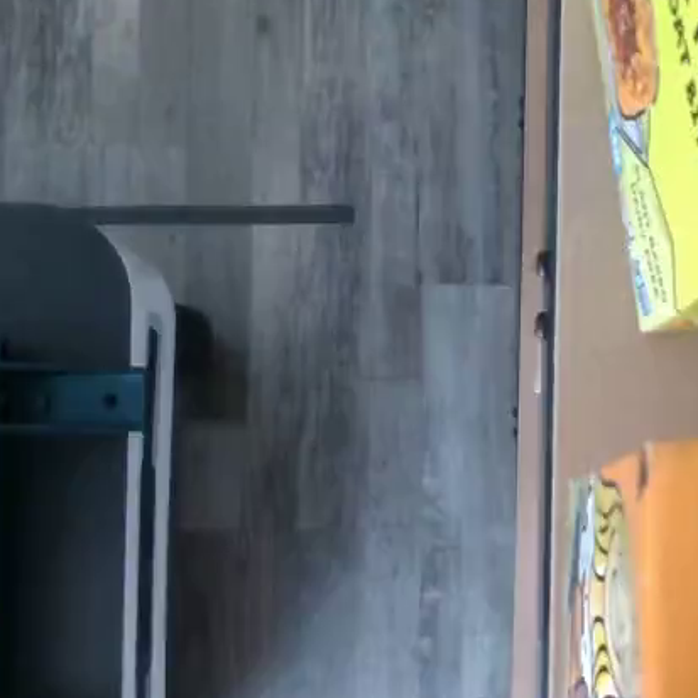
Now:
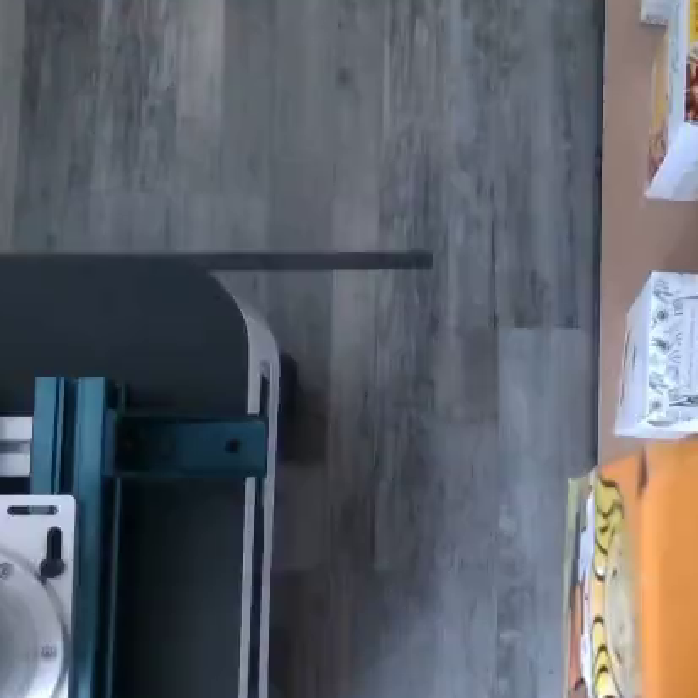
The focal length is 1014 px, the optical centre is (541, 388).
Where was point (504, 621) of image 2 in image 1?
[428, 580]
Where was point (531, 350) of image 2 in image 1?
[456, 307]
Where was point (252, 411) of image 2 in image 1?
[137, 364]
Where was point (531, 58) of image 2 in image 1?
[457, 5]
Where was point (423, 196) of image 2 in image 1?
[345, 148]
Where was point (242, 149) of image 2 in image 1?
[159, 99]
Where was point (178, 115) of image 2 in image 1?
[93, 64]
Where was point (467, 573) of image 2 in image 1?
[390, 532]
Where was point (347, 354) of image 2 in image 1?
[267, 310]
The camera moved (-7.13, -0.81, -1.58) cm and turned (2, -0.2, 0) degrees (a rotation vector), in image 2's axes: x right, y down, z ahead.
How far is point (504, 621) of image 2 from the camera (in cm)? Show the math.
Same point in image 1: (428, 580)
Lens distortion: small
Corrected for the turn = (428, 580) rotated by (-2, 0.2, 0) degrees = (431, 617)
Shift in x = 431 - 504 = -73 px
Pixels from centre = 431 - 541 = -110 px
Depth = (focal length * move right - pixels from centre * move ahead) / shift = (1014 * (-7.13) - (-110) * (-1.58)) / (-73) = (-7229.82 - 173.8) / (-73) = -7403.62 / (-73) = 101.4 cm
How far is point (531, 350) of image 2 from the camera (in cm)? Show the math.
Same point in image 1: (456, 307)
Lens distortion: small
Corrected for the turn = (456, 307) rotated by (-2, 0.2, 0) degrees = (460, 343)
Shift in x = 460 - 531 = -71 px
Pixels from centre = 460 - 541 = -81 px
Depth = (focal length * move right - pixels from centre * move ahead) / shift = (1014 * (-7.13) - (-81) * (-1.58)) / (-71) = (-7229.82 - 127.98) / (-71) = -7357.8 / (-71) = 103.6 cm
